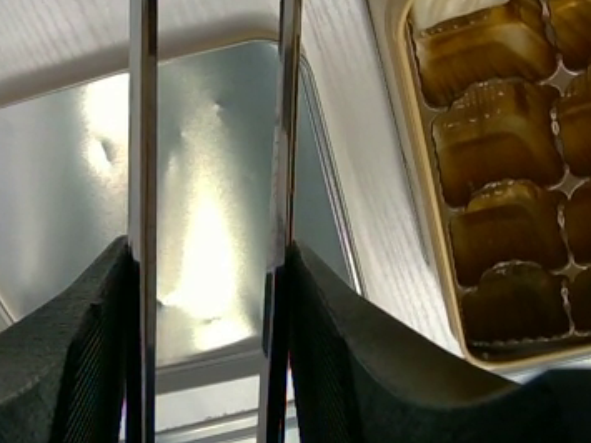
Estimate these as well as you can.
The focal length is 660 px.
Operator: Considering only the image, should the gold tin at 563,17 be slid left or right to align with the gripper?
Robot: left
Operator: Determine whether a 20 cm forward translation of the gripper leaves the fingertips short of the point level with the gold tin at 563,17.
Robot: no
